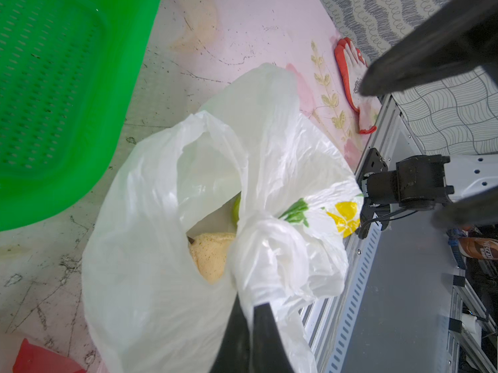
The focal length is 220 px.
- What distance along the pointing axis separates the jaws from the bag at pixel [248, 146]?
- Roughly 2.6 in.
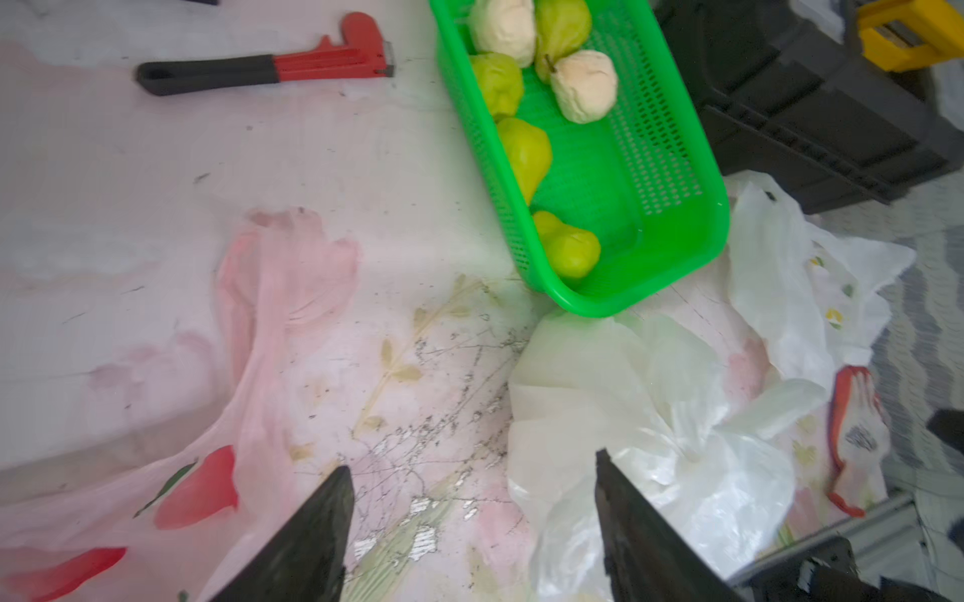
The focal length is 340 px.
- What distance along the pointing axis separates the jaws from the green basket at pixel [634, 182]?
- Roughly 15.6 in.
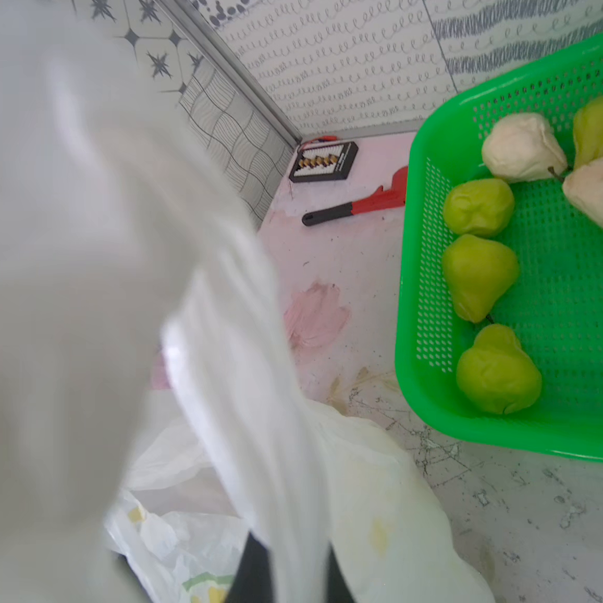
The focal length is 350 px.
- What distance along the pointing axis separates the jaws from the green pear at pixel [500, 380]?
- Roughly 7.3 in.
